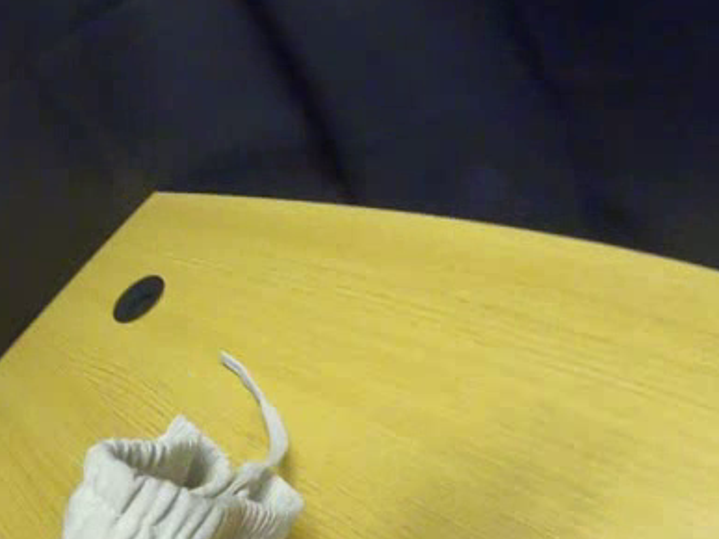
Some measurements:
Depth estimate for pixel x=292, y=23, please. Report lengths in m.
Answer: Roughly 0.614m from the viewpoint.
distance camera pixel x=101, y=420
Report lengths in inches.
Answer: Its depth is about 14.8in.
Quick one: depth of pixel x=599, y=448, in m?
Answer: I'd say 0.249m.
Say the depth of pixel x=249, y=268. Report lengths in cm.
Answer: Roughly 47.1cm.
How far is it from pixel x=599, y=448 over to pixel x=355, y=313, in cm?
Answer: They're about 18.5cm apart.
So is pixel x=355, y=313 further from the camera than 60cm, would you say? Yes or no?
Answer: No.
